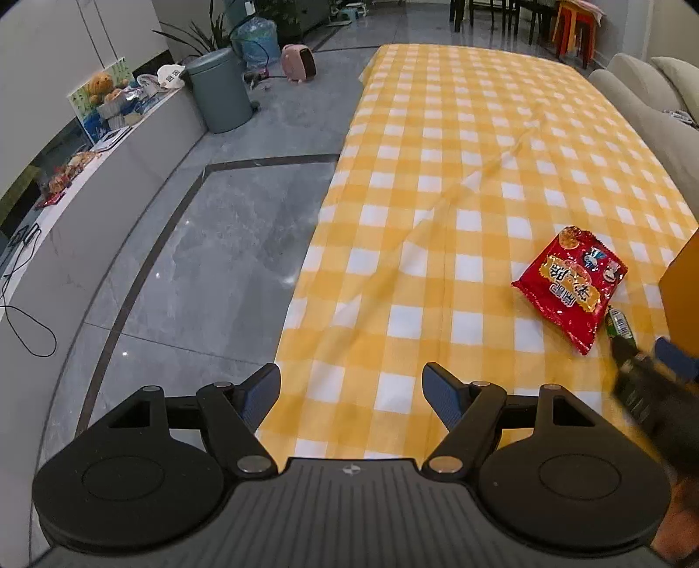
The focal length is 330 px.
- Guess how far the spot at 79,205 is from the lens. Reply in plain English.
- The spot at 79,205 lies at roughly 0.795 metres from the camera.
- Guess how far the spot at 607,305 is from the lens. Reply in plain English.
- The spot at 607,305 lies at roughly 0.226 metres from the camera.
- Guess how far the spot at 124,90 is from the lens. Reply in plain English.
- The spot at 124,90 lies at roughly 0.963 metres from the camera.
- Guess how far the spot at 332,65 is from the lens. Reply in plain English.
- The spot at 332,65 lies at roughly 1.745 metres from the camera.
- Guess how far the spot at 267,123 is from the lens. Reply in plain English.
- The spot at 267,123 lies at roughly 1.340 metres from the camera.
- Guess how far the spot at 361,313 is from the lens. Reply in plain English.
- The spot at 361,313 lies at roughly 0.274 metres from the camera.
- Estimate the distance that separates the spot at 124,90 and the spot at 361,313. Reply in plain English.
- In the real scene, the spot at 124,90 and the spot at 361,313 are separated by 1.514 metres, point to point.
